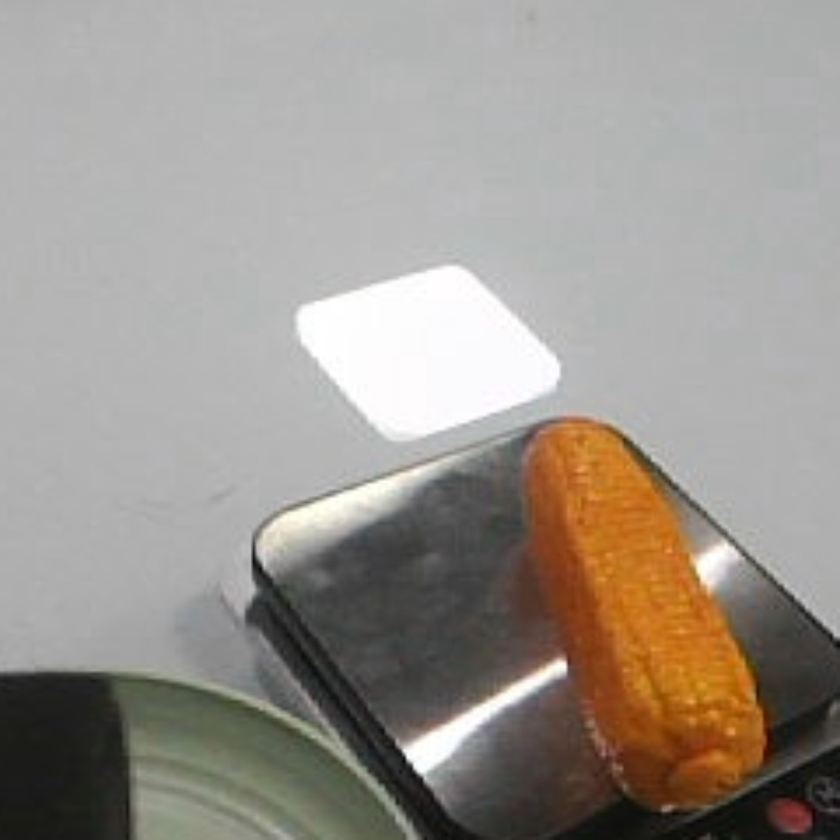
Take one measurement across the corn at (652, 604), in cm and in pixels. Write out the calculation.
Actual size ≈ 4.0 cm
Endpoints: (563, 639), (704, 585)
Size in pixels = √((704 - 563)² + (639 - 585)²) = 151 px
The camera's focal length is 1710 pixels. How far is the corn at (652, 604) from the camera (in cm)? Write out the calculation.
Depth = focal length × actual size / size in pixels = 1710 × 4.0 / 151 = 45.3 cm
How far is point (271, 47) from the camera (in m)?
0.831
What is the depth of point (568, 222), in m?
0.738
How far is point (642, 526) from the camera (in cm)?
46.8
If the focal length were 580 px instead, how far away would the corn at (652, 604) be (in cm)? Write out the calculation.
Depth = focal length × actual size / size in pixels = 580 × 4.0 / 151 = 15.4 cm
